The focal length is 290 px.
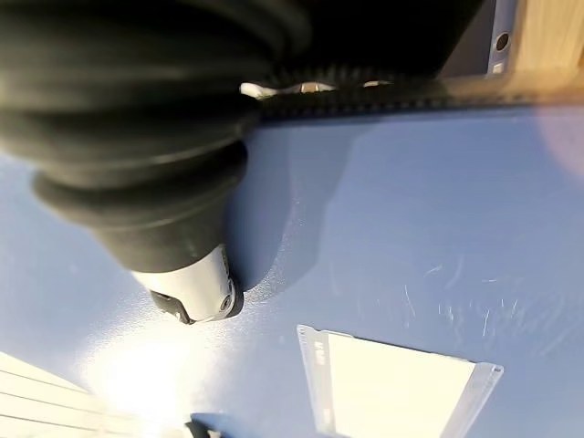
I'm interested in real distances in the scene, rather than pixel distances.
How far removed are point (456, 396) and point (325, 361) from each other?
5.6 centimetres

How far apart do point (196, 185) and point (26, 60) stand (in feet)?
0.11

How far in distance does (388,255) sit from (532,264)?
0.03 metres

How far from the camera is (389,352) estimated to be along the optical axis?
0.369 feet

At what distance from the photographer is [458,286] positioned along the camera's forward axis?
0.08m

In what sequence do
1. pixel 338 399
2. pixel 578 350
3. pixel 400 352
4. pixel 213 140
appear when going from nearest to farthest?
pixel 213 140, pixel 578 350, pixel 400 352, pixel 338 399

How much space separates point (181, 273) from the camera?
8.3cm

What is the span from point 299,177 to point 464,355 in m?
0.09

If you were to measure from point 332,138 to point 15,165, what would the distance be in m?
0.13

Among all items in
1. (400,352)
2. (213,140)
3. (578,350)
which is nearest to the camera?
(213,140)

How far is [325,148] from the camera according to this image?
0.219 ft

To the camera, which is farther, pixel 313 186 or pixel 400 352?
pixel 400 352

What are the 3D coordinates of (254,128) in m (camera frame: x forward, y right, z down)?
(0.067, -0.006, -0.024)

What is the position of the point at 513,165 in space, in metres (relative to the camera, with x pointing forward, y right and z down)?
(0.058, 0.047, -0.014)

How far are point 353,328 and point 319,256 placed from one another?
3.8 centimetres

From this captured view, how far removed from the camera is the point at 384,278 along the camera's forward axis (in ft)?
0.29

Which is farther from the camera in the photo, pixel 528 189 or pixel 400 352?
pixel 400 352

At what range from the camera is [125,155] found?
2.12 inches

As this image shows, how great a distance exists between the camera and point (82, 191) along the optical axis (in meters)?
0.06

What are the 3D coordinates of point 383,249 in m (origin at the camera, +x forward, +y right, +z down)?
(0.081, 0.030, 0.005)

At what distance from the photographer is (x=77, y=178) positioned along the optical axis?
0.06 metres

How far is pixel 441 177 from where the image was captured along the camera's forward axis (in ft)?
0.21
